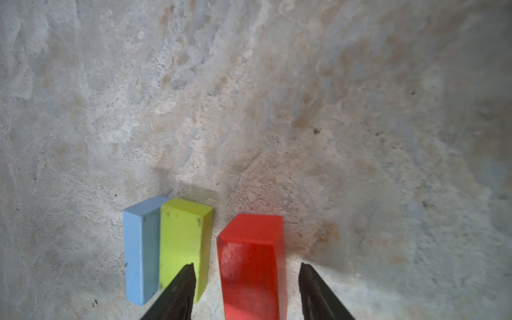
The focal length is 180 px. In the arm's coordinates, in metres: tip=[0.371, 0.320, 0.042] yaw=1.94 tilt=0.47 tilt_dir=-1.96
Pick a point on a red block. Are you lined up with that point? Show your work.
Red block: pixel (251, 239)
Spot straight below the gripper: (244, 275)
Offset right in the image: about 0.006 m
Offset up in the image: about 0.023 m
Image right, in the arm's axes = (cos(yaw), sin(yaw)) = (cos(1.94), sin(1.94)) = (-0.361, 0.933)
Image up, in the arm's axes = (-sin(yaw), cos(yaw)) = (-0.933, -0.361)
Move = offset right * image right + offset up * image up = 0.006 * (-0.361, 0.933) + 0.023 * (-0.933, -0.361) = (-0.024, -0.003) m
New position = tip + move = (0.371, 0.320) + (-0.024, -0.003) = (0.347, 0.317) m
Distance to move = sqrt((-0.024)^2 + (-0.003)^2) = 0.024 m
Lined up (within 0.02 m)? 0.024 >= 0.02, so no
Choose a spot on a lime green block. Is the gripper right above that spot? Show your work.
Lime green block: pixel (185, 217)
Spot straight below the gripper: (244, 275)
Offset right in the image: about -0.040 m
Offset up in the image: about 0.023 m
Image right, in the arm's axes = (cos(yaw), sin(yaw)) = (cos(1.94), sin(1.94)) = (-0.361, 0.933)
Image up, in the arm's axes = (-sin(yaw), cos(yaw)) = (-0.933, -0.361)
Move = offset right * image right + offset up * image up = -0.040 * (-0.361, 0.933) + 0.023 * (-0.933, -0.361) = (-0.007, -0.046) m
New position = tip + move = (0.371, 0.320) + (-0.007, -0.046) = (0.364, 0.274) m
Distance to move = sqrt((-0.007)^2 + (-0.046)^2) = 0.047 m
Lined up (within 0.02 m)? 0.047 >= 0.02, so no
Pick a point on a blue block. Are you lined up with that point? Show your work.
Blue block: pixel (141, 216)
Spot straight below the gripper: (244, 275)
Offset right in the image: about -0.062 m
Offset up in the image: about 0.025 m
Image right, in the arm's axes = (cos(yaw), sin(yaw)) = (cos(1.94), sin(1.94)) = (-0.361, 0.933)
Image up, in the arm's axes = (-sin(yaw), cos(yaw)) = (-0.933, -0.361)
Move = offset right * image right + offset up * image up = -0.062 * (-0.361, 0.933) + 0.025 * (-0.933, -0.361) = (-0.001, -0.067) m
New position = tip + move = (0.371, 0.320) + (-0.001, -0.067) = (0.370, 0.253) m
Distance to move = sqrt((-0.001)^2 + (-0.067)^2) = 0.067 m
Lined up (within 0.02 m)? 0.067 >= 0.02, so no
